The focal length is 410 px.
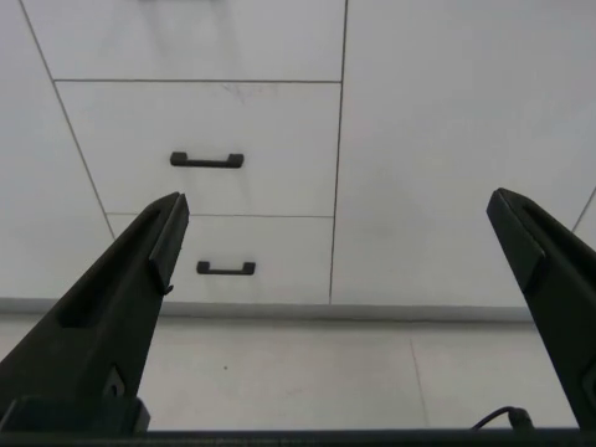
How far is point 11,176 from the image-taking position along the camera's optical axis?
0.625m

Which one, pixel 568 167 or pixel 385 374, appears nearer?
pixel 568 167

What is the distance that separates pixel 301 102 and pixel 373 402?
53.2cm

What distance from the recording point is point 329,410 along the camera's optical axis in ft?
2.331

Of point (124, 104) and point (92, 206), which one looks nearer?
point (124, 104)

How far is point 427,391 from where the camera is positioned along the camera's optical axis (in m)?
0.736

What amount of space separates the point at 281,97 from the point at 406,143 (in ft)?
0.591

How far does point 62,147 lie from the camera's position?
23.16 inches

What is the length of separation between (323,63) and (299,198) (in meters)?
0.199

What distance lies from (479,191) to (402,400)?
0.397m

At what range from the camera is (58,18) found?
48.5cm

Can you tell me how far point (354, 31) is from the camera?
1.546ft

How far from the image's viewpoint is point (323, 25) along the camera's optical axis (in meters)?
0.469

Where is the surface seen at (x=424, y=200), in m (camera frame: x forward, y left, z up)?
(0.610, -0.191, 0.034)

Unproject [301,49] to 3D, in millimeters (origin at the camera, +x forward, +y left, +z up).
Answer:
(486, -4, 207)

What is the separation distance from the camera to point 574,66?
48.5 cm

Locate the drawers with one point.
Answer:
(207,158)

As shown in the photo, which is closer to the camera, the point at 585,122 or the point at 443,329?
the point at 585,122
